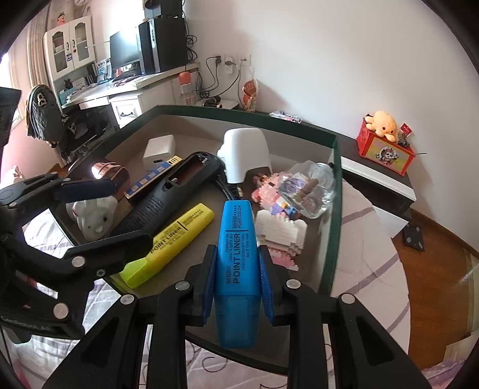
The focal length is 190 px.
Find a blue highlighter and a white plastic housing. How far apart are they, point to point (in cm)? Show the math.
Blue highlighter: pixel (236, 239), depth ≈ 11.6 cm
White plastic housing: pixel (243, 154), depth ≈ 17.3 cm
Gap across the image ≈ 7.1 cm
Depth gap = 17.3 - 11.6 = 5.7 cm
Total distance = sqrt(gap across the image^2 + depth gap^2) = sqrt(7.1^2 + 5.7^2) = 9.1 cm
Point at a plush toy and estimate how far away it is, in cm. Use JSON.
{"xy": [383, 124], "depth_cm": 62.7}
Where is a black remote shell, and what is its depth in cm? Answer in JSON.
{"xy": [167, 197], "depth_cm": 17.2}
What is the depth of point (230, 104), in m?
1.062
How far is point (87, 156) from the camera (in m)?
0.173
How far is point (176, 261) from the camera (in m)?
0.148
